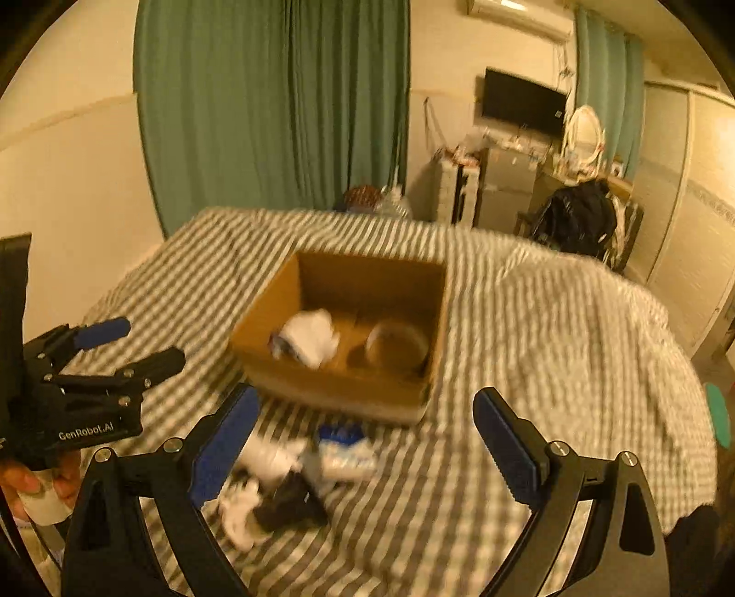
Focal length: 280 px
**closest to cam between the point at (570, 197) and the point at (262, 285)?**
Should be the point at (262, 285).

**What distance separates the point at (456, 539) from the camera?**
The depth is 14.0 cm.

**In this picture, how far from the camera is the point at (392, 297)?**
It's roughly 41.0 cm from the lens.

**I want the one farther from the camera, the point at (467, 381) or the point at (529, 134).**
The point at (529, 134).

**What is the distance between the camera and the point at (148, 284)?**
33.9 cm.

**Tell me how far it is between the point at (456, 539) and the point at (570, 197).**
About 147.1 cm.

